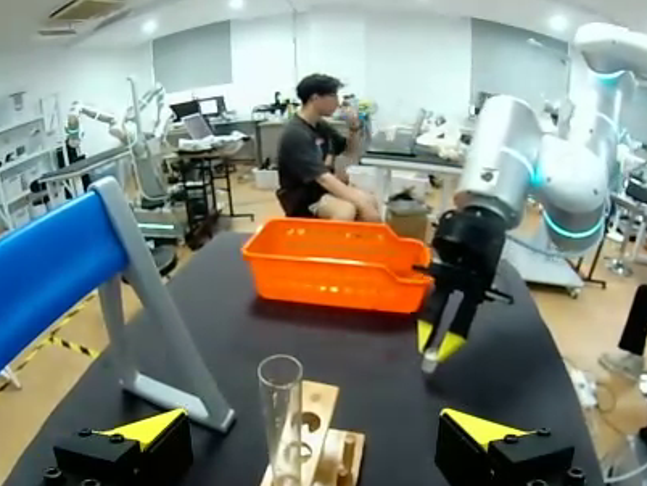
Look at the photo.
Estimate depth: the point at [284, 89].

5.07 meters.

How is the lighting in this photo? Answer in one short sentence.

The room is brightly and evenly lit by ceiling lights.

From the camera's point of view, which is nearer: the spot @ [280, 411] or the point at [127, 63]?

The spot @ [280, 411].

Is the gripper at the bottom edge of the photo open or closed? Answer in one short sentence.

The gripper is open, with a wide gap between its two jaws.

Camera distance of the point at [259, 417]?

0.34 meters.

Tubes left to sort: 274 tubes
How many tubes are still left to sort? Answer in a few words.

274 tubes

distance camera the point at [219, 185]

3.75 meters.

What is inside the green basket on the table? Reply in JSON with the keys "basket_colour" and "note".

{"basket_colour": "orange", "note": "The basket on the table is orange, not green, and no contents can be made out from this angle."}

